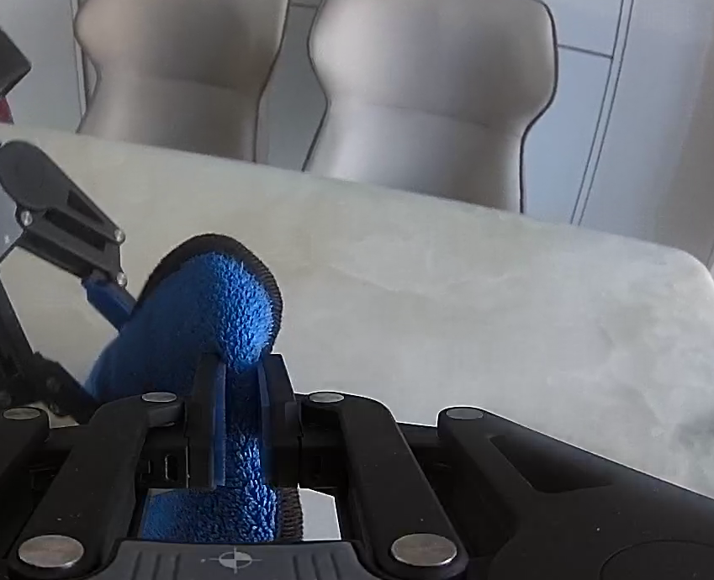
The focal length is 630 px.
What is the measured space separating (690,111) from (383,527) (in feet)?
4.688

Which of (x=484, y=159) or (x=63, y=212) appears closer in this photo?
(x=63, y=212)

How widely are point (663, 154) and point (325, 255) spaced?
3.521 feet

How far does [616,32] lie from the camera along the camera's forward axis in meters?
1.157

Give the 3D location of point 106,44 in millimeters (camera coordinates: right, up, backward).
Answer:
(-494, 492, -1122)

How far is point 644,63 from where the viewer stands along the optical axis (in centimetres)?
118.0

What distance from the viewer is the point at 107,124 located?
3.873ft

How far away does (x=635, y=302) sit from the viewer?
1.793 feet

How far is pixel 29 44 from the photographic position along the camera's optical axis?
4.570 ft

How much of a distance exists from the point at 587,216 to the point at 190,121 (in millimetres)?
925

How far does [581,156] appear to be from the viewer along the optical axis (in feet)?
4.389

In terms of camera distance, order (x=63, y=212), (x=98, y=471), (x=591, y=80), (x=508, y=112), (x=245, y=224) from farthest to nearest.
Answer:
(x=591, y=80), (x=508, y=112), (x=245, y=224), (x=63, y=212), (x=98, y=471)

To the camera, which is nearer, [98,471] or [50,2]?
[98,471]

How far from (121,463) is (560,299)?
508 mm

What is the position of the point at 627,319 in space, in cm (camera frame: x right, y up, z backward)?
(24.3, -3.1, -52.6)

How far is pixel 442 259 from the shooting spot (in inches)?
22.31

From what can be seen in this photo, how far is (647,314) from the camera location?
53.3 centimetres

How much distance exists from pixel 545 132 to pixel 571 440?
104.4cm

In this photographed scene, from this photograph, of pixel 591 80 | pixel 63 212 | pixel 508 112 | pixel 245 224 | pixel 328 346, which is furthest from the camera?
pixel 591 80

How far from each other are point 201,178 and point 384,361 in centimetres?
30.7

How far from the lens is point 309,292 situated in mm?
509

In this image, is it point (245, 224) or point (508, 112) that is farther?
point (508, 112)

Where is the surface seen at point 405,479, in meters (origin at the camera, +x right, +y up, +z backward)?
(0.007, -0.025, -0.079)
